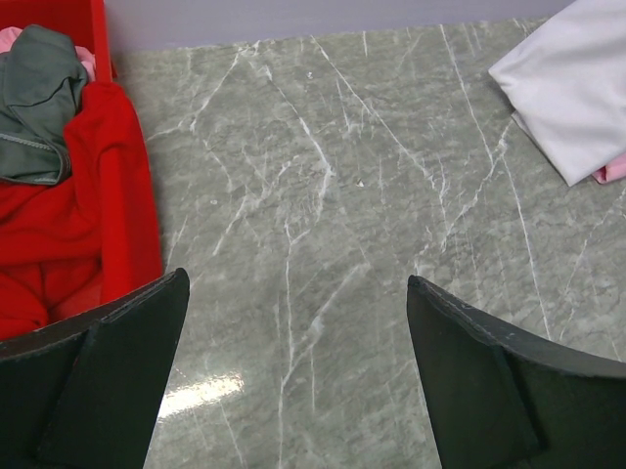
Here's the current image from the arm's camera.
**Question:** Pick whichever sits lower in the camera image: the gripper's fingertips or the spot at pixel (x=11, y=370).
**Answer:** The spot at pixel (x=11, y=370)

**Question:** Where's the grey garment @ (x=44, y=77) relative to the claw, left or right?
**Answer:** Left

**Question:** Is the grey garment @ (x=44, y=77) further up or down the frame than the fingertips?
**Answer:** Up

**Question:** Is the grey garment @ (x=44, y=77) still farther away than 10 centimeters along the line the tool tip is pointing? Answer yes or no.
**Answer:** Yes

